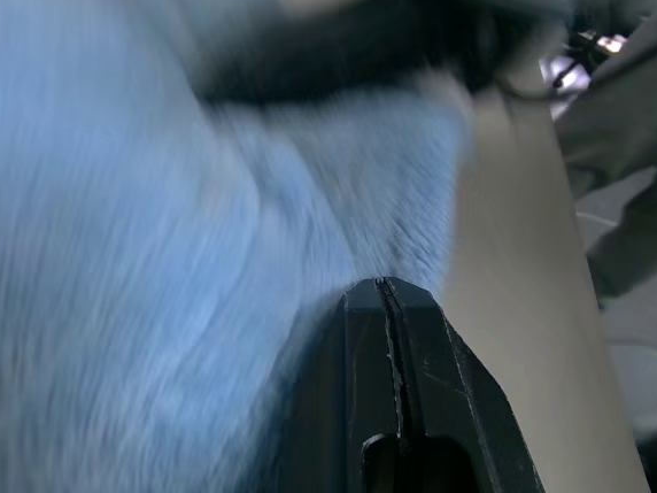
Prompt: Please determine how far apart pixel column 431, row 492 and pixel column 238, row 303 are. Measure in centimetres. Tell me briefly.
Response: About 4.3cm apart.

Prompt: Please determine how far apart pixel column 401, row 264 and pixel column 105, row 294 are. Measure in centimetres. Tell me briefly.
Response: About 6.7cm apart.

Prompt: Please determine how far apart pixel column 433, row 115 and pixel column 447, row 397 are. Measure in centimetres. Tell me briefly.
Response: About 9.0cm apart.

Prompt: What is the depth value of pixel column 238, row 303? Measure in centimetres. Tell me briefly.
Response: Roughly 8.1cm from the viewpoint.

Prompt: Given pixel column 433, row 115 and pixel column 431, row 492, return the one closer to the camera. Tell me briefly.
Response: Looks like pixel column 431, row 492.

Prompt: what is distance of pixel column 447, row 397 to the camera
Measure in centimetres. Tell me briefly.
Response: 6.2cm, roughly.

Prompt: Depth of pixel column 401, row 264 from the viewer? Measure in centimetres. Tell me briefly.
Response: About 11.1cm from the camera.

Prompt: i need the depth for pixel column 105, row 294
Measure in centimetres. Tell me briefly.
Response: Looks like 6.9cm.

